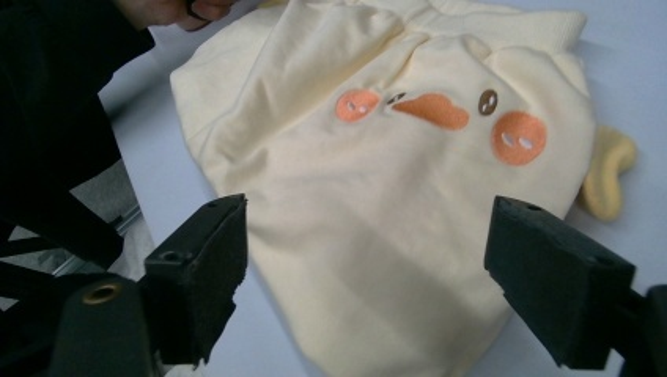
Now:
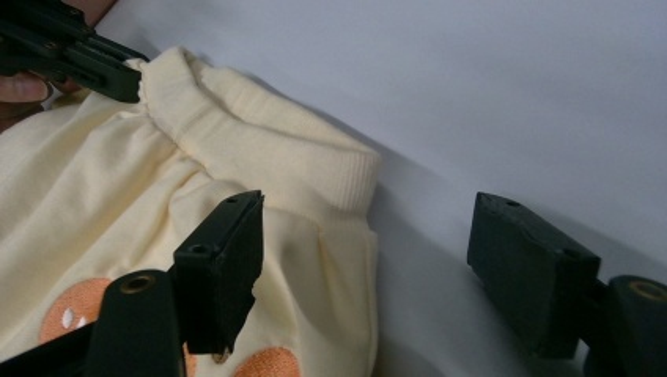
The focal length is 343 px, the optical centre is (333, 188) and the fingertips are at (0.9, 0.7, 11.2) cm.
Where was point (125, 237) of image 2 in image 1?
[381, 69]
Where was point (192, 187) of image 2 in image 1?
[432, 42]
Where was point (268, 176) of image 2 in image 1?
[496, 34]
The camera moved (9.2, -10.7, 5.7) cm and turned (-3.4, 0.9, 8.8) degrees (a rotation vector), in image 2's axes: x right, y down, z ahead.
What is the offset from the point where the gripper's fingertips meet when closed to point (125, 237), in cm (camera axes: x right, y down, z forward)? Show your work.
In image 1: (381, 69)
Lens distortion: small
With the camera's turn undone = (381, 69) rotated by (3.4, -0.9, -8.8) degrees = (356, 40)
Parallax in x = 356 - 125 = 231 px
Pixels from centre = 356 - 333 = 23 px
Depth = (focal length * move right - pixels from centre * move ahead) / parallax = (343 * 9.2 - 23 * 5.7) / 231 = (3155.6 - 131.1) / 231 = 3024.5 / 231 = 13.1 cm
Right of the camera = (x - centre x) * depth / focal length = (125 - 333) * 13.1 / 343 = -7.9 cm
Down from the camera = (y - centre y) * depth / focal length = (237 - 188) * 13.1 / 343 = 1.9 cm
Offset = (right, down, depth) - fingertips = (-7.9, 1.9, 13.1) - (0.9, 0.7, 11.2) = (-8.8, 1.2, 1.9) cm
If I closed now, would that point be between the fingertips? no
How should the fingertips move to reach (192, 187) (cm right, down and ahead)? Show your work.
In image 1: (432, 42)
Lens distortion: small
With the camera's turn undone = (432, 42) rotated by (3.4, -0.9, -8.8) degrees = (403, 4)
Parallax in x = 403 - 192 = 211 px
Pixels from centre = 403 - 333 = 70 px
Depth = (focal length * move right - pixels from centre * move ahead) / parallax = (343 * 9.2 - 70 * 5.7) / 211 = (3155.6 - 399) / 211 = 2756.6 / 211 = 13.1 cm
Right of the camera = (x - centre x) * depth / focal length = (192 - 333) * 13.1 / 343 = -5.4 cm
Down from the camera = (y - centre y) * depth / focal length = (187 - 188) * 13.1 / 343 = 0.0 cm
Offset = (right, down, depth) - fingertips = (-5.4, 0.0, 13.1) - (0.9, 0.7, 11.2) = (-6.3, -0.7, 1.9) cm
If I closed now, would that point be between the fingertips? no
